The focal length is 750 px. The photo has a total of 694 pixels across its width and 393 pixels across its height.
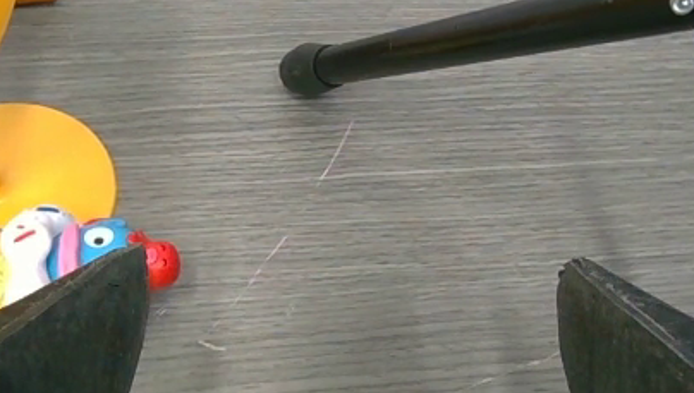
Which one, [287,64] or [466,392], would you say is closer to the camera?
[466,392]

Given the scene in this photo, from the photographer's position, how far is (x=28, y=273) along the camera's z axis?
191 mm

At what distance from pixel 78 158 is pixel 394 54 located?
112 mm

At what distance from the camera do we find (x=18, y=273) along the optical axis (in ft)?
0.625

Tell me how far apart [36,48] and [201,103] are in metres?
0.066

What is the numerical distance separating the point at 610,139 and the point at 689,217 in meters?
0.039

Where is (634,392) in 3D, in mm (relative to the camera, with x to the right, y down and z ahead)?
(42, 28, 107)

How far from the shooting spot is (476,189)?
25.8 centimetres

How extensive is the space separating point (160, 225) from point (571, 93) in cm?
16.0

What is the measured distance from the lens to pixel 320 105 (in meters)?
0.270

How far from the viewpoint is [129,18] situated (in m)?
0.284

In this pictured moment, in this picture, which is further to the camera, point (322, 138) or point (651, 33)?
point (322, 138)

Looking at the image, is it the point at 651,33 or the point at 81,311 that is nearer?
the point at 81,311

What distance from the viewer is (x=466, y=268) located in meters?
0.242

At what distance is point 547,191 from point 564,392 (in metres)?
0.071

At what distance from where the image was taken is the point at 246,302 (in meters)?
0.230

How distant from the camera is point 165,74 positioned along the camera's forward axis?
272 mm

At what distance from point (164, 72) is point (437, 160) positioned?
0.343 feet

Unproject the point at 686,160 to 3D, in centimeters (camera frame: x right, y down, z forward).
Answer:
(12.6, -1.3, 27.2)

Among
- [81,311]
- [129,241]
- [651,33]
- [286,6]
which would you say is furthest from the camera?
[286,6]

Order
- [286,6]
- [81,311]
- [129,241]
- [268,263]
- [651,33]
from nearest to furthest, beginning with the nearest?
[81,311]
[651,33]
[129,241]
[268,263]
[286,6]

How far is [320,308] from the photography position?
0.758 feet

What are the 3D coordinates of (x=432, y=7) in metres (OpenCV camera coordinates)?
(0.035, -0.077, 0.300)
